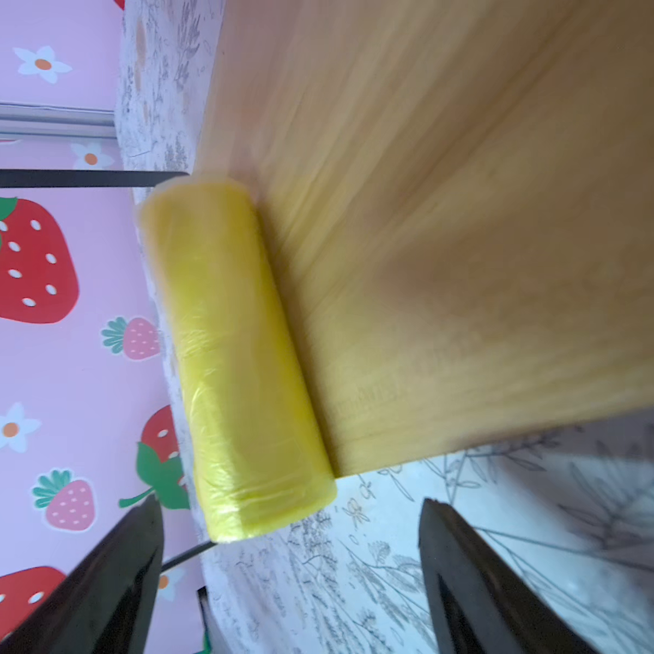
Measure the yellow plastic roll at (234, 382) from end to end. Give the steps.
True size ≈ 13.7 cm
Endpoints: (175, 179), (277, 528)
Size in the image = sqrt((277 - 175)^2 + (528 - 179)^2) = 364 px
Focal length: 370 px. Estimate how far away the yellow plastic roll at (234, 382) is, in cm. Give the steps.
Depth = focal length * true size / size in the image = 370 * 13.7 / 364 = 13.9 cm
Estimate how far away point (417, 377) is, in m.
0.114
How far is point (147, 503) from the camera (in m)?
0.098
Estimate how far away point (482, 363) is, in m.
0.094
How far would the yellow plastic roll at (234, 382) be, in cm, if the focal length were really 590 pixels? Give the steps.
Depth = focal length * true size / size in the image = 590 * 13.7 / 364 = 22.2 cm
